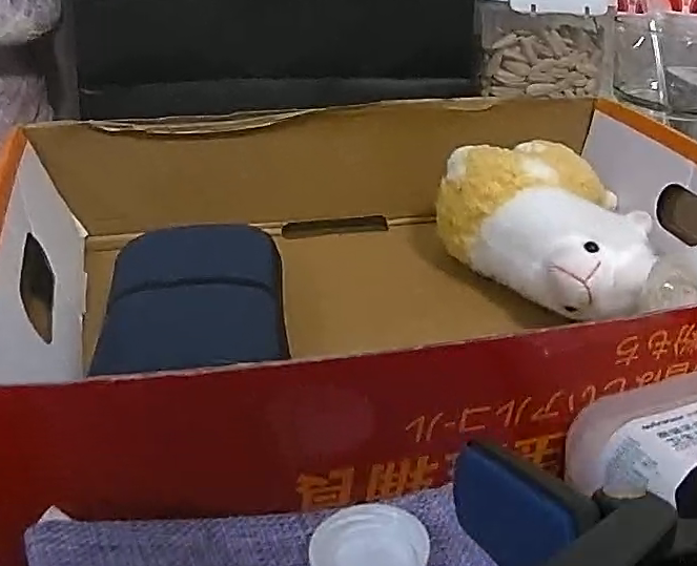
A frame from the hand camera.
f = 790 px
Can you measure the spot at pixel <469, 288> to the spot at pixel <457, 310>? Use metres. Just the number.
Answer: 0.024
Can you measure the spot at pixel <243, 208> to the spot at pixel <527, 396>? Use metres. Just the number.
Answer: 0.238
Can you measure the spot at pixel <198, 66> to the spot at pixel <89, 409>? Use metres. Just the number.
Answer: 0.345
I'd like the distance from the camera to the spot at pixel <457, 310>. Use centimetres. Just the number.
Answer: 36.3
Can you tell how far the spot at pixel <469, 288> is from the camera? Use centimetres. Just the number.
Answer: 38.3
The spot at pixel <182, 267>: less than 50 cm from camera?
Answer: yes
